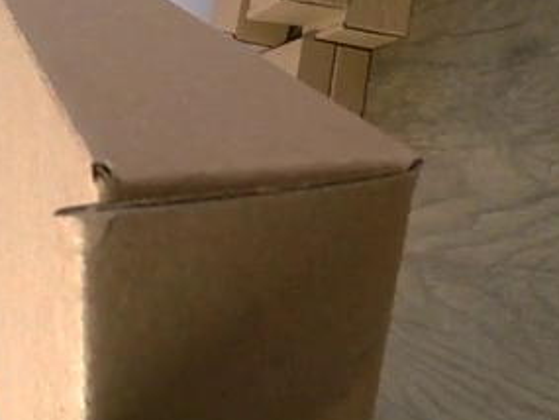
<question>If you measured from the camera, would pixel [457, 195] or pixel [203, 16] be closer?</question>
<answer>Pixel [457, 195].</answer>
<question>Distance, pixel [214, 122] to pixel [203, 16]?</question>
<answer>75.6 cm.</answer>
<question>Is the camera more than 5.7 cm away from pixel [214, 122]? Write 1 for yes and 0 for no.</question>
<answer>1</answer>
<question>Does pixel [212, 334] appear closer to the camera than pixel [518, 177] in this picture? Write 1 for yes and 0 for no.</question>
<answer>1</answer>
<question>Is pixel [51, 6] less than 8 cm away from where the picture was taken? Write 1 for yes and 0 for no.</question>
<answer>0</answer>
<question>How far is pixel [51, 6] away from pixel [457, 195]?</question>
<answer>41.2 cm.</answer>
